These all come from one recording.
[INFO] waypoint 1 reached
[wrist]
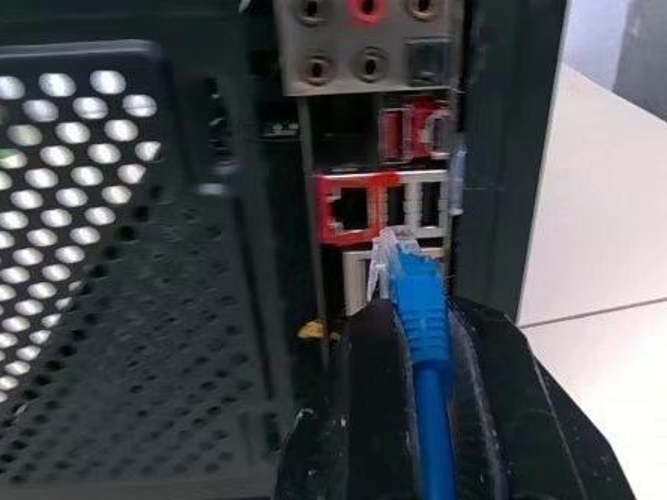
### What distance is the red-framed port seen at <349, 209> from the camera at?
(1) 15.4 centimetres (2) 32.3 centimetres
1

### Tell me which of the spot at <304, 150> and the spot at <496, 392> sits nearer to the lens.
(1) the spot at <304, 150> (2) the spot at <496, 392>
2

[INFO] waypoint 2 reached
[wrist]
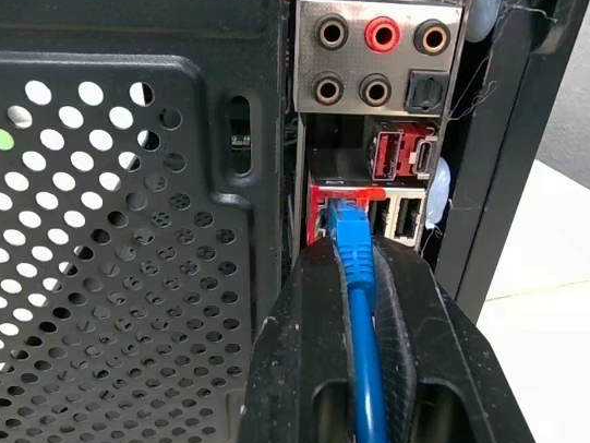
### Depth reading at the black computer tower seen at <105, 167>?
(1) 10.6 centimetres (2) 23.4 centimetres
1

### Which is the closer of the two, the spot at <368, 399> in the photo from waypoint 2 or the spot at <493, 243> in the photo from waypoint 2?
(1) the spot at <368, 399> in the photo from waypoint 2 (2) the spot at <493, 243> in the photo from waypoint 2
1

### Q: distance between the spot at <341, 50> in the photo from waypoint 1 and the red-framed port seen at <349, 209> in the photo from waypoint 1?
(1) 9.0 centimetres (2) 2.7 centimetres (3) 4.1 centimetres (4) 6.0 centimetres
3

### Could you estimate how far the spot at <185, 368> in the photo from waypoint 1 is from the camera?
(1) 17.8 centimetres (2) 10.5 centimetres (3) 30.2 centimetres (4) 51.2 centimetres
1

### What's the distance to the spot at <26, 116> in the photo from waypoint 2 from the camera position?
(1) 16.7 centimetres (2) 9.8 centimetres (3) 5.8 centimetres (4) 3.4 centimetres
2

